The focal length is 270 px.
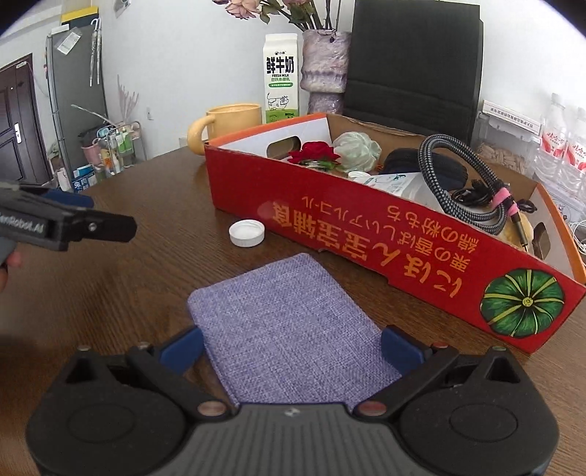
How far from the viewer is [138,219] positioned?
263mm

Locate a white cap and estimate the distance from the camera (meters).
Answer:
[246,232], 0.224 meters

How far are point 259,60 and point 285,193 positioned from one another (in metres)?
0.74

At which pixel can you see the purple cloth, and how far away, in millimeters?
(289, 322), 162 millimeters

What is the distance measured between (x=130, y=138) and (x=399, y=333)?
178.8 cm

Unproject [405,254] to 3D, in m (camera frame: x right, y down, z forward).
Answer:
(0.072, -0.006, 0.166)

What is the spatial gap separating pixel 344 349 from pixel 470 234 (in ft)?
0.32

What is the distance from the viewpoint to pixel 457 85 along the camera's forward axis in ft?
1.03

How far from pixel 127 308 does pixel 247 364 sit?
10.3cm

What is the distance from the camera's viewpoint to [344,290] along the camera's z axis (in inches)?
7.34

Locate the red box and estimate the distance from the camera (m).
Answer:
[385,234], 0.167 m

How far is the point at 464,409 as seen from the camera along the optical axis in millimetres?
48

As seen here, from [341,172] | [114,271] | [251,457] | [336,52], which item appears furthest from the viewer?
[336,52]

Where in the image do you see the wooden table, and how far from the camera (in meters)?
(128,300), 0.176 meters

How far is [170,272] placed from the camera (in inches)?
7.86

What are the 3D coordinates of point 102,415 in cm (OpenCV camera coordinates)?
(-4.3, 3.4, 4.3)

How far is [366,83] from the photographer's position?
1.401 ft

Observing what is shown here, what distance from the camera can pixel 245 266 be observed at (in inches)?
8.09

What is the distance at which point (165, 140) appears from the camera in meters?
1.28

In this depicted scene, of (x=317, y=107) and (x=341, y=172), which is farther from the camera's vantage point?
(x=317, y=107)

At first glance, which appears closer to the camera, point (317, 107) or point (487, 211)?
point (487, 211)
